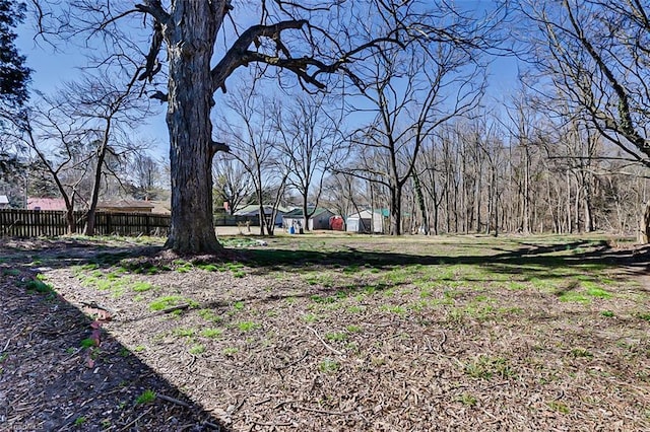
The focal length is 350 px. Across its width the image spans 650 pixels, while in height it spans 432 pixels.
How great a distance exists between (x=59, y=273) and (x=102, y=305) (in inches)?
84.3

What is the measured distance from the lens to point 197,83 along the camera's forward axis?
5516 millimetres

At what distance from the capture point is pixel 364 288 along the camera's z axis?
4.13m

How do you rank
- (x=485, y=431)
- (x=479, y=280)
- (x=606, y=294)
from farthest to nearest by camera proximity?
(x=479, y=280) > (x=606, y=294) > (x=485, y=431)

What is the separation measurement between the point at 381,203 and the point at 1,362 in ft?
114

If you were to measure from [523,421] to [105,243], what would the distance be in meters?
10.3

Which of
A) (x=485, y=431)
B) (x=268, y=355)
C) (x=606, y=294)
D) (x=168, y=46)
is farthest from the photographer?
(x=168, y=46)

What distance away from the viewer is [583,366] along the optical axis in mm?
2191

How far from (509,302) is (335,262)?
10.3 ft

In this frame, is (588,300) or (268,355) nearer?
(268,355)

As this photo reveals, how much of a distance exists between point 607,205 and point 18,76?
95.8ft

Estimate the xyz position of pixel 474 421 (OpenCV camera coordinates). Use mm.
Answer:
(763, 1048, 1761)

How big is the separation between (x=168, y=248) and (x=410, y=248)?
19.2 feet

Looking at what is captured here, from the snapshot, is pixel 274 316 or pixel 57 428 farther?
pixel 274 316

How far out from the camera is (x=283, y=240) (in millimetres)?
12141

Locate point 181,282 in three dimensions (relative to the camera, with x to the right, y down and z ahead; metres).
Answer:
(-1.80, 0.83, 4.34)

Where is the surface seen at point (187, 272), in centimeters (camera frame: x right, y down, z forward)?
(-190, 78, 476)

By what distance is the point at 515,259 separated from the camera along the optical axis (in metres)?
7.04

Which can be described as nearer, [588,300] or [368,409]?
[368,409]

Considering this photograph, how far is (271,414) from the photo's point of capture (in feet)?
6.15

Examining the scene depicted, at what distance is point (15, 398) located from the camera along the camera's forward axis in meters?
2.18

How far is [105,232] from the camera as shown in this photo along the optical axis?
15.8m

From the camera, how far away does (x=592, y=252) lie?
8250 mm
